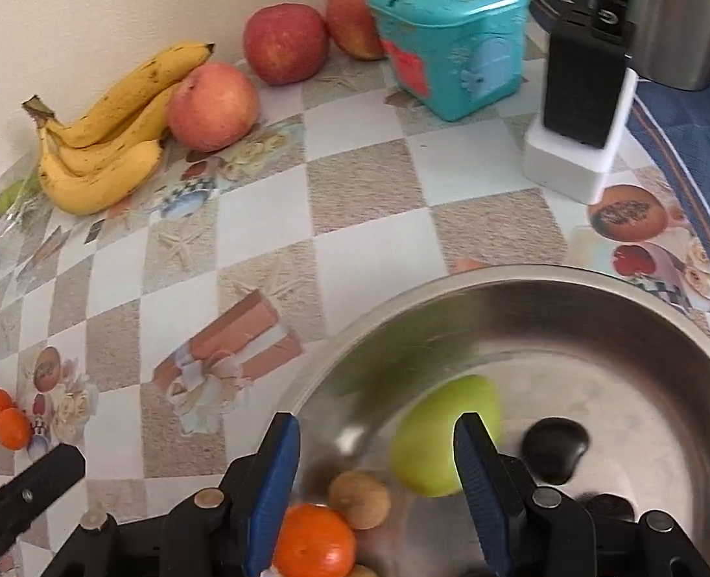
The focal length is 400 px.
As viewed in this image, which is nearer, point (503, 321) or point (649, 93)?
point (503, 321)

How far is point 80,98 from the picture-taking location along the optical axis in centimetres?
33.4

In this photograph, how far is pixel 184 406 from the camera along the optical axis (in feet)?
0.674

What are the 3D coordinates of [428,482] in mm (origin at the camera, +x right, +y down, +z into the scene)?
(26, 70, 130)

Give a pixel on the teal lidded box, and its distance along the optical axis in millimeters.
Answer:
(450,38), 175 millimeters

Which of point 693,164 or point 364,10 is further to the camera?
point 364,10

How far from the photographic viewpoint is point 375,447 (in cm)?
16.7

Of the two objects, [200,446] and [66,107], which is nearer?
[200,446]

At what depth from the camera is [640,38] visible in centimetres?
19.8

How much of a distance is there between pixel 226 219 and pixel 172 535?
0.217m

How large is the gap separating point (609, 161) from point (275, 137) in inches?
8.66

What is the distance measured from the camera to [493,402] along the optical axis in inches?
5.57

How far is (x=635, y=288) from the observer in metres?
0.133

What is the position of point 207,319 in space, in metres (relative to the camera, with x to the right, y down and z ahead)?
(-0.087, 0.017, 0.223)

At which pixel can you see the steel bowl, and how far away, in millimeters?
(668, 330), 124 millimeters

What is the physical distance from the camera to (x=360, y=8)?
0.243 m

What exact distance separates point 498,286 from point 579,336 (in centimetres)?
4.6

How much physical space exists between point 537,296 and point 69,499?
1.066 ft

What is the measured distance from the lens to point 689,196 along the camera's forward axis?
170mm
